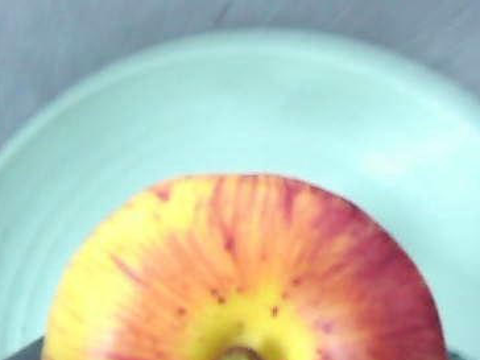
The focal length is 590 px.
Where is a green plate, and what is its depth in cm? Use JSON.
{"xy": [334, 112], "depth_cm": 22.5}
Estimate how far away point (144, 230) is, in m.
0.099
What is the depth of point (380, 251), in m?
0.101
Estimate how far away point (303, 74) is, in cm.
22.8
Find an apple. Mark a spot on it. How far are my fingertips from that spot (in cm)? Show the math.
Where the fingertips would meet: at (237, 334), depth ≈ 13.4 cm
Apple: at (245, 336), depth ≈ 9.5 cm
Ahead = object depth - fingertip depth = 9.5 - 13.4 = -3.9 cm
Right of the fingertips ≈ 0.1 cm
Down from the fingertips ≈ -0.7 cm
Straight-line distance = √(ahead² + right² + down²) = √((-3.9)² + 0.1² + (-0.7)²) = 4.0 cm
